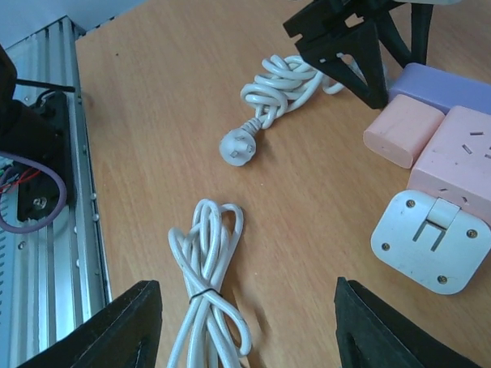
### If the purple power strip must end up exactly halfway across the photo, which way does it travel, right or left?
left

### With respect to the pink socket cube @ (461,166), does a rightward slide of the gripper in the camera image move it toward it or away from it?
toward it

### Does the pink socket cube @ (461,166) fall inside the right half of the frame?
yes

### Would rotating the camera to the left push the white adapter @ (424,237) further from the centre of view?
yes

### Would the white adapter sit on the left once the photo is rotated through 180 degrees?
yes

